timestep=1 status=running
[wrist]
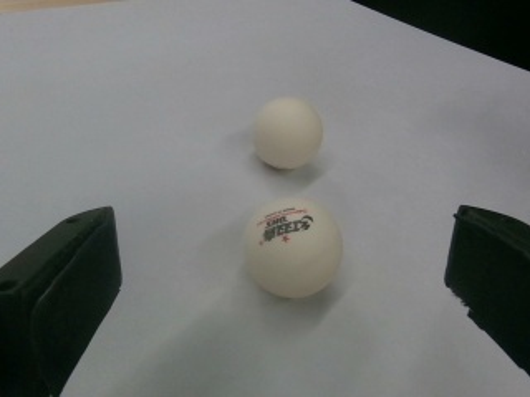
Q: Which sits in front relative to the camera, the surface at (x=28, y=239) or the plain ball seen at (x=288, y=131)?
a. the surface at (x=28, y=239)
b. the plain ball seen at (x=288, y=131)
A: a. the surface at (x=28, y=239)
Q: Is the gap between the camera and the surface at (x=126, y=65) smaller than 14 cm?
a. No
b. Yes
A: a. No
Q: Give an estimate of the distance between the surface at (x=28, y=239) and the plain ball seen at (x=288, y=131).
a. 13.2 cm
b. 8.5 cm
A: a. 13.2 cm
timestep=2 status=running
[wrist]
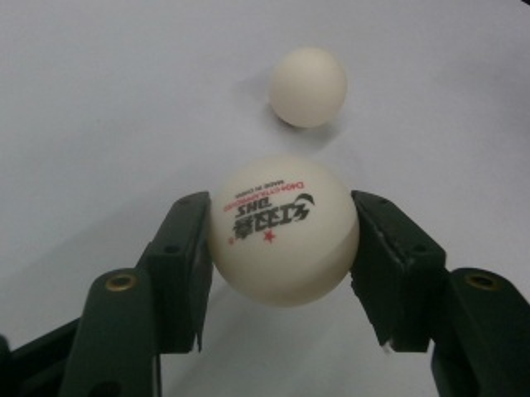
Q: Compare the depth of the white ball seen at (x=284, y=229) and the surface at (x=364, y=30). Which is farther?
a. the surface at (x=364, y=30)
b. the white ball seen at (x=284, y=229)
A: a. the surface at (x=364, y=30)
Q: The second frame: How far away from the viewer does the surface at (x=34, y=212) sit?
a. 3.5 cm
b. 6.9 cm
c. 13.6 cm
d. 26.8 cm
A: c. 13.6 cm
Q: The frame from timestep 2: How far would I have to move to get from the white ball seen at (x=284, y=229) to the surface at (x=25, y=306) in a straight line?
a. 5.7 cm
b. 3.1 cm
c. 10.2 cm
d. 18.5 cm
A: c. 10.2 cm
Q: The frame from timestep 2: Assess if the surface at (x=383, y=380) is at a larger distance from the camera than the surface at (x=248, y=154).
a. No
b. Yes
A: a. No
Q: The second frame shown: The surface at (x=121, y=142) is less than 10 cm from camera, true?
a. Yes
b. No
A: b. No
